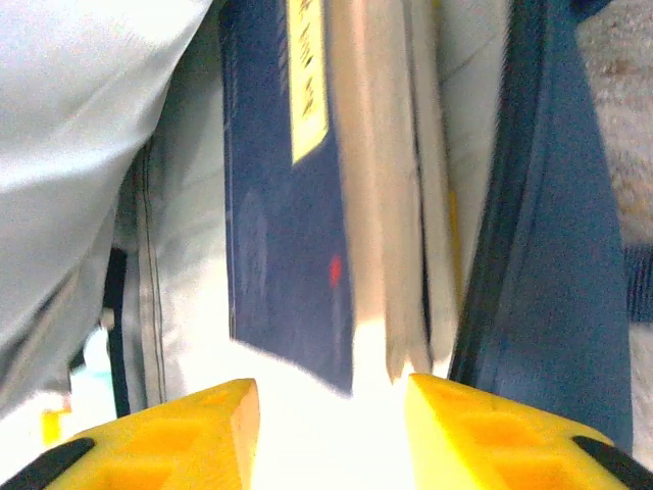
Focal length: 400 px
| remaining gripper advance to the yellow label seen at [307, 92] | 8 cm |
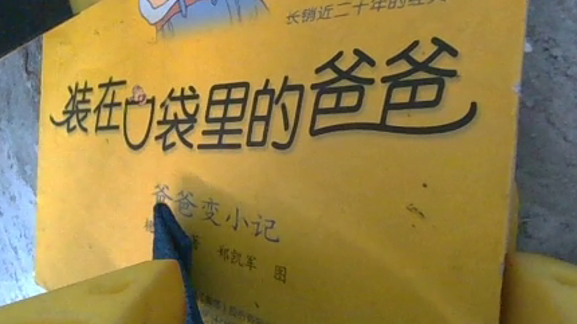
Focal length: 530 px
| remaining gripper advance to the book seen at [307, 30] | 3 cm |
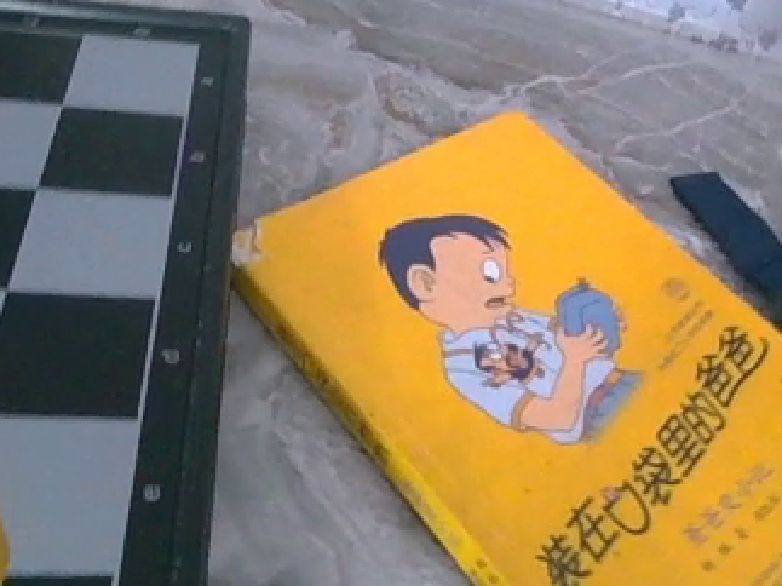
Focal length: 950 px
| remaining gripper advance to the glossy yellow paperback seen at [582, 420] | 17 cm |
